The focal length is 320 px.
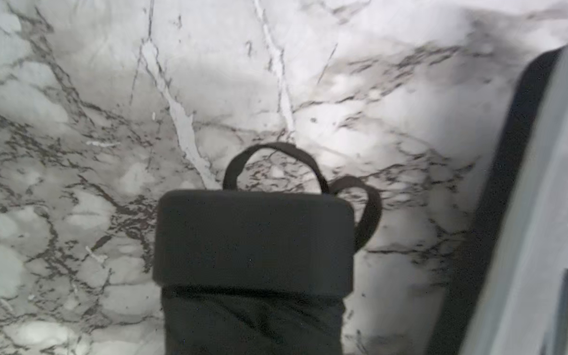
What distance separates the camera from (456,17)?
18.4cm

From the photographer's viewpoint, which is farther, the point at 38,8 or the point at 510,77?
the point at 510,77

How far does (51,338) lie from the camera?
0.117m

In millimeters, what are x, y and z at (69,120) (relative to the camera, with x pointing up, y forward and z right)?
(23, 132, -95)

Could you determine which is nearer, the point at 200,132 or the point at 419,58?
the point at 200,132

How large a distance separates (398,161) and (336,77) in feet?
0.158

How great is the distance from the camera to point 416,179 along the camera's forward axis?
0.166 metres

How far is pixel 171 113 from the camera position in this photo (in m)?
0.143

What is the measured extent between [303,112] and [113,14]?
0.097 m

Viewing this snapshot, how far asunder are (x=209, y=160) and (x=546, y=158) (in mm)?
125

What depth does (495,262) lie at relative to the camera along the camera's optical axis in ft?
0.387

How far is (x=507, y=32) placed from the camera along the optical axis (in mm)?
190

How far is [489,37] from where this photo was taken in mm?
187

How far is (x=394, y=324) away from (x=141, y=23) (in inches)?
6.90

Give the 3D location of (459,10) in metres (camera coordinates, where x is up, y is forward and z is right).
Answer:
(0.078, 0.185, 0.086)

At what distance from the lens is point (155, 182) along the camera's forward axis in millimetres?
137

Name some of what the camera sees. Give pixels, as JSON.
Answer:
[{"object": "black umbrella", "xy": [252, 314]}]
